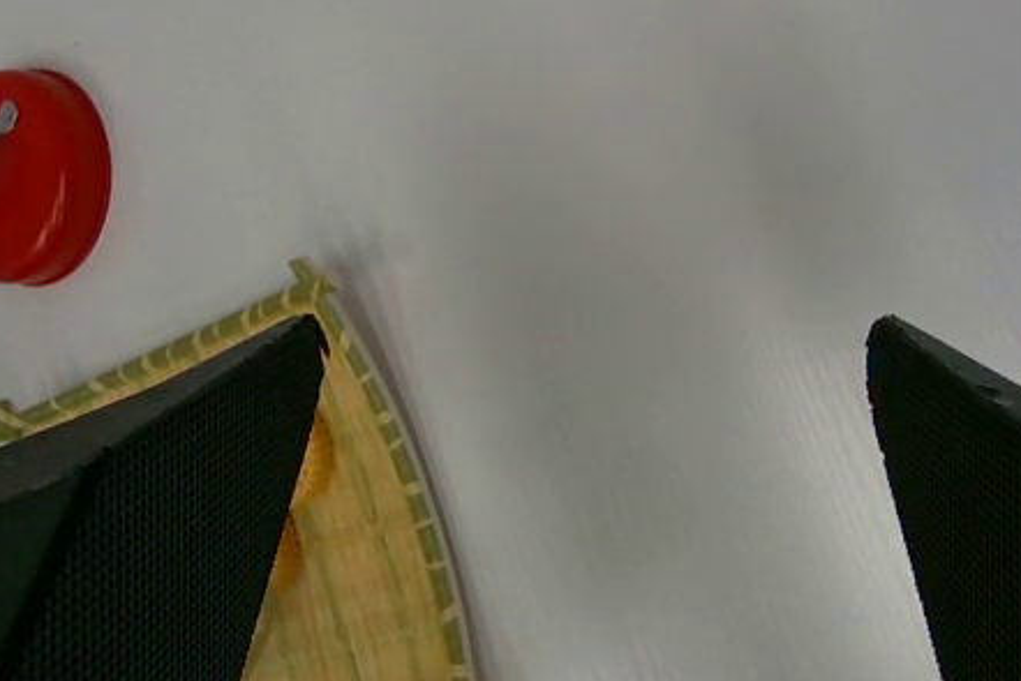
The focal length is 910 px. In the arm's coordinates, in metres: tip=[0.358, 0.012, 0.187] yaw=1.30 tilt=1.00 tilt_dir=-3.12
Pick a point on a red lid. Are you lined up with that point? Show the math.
Red lid: at (21, 160)
Where the gripper would land if it went straight down: (800, 298)
Offset right in the image ~ -0.363 m
Offset up in the image ~ 0.060 m
Image right, in the arm's axes = (cos(yaw), sin(yaw)) = (cos(1.30), sin(1.30)) = (0.267, 0.964)
Image up, in the arm's axes = (-sin(yaw), cos(yaw)) = (-0.964, 0.267)
Move = offset right * image right + offset up * image up = -0.363 * (0.267, 0.964) + 0.060 * (-0.964, 0.267) = (-0.155, -0.334) m
Target = tip + move = (0.358, 0.012) + (-0.155, -0.334) = (0.203, -0.322) m
Length of the move = sqrt((-0.155)**2 + (-0.334)**2) = 0.368 m
Lined up (within 0.02 m)? 0.368 >= 0.02, so no
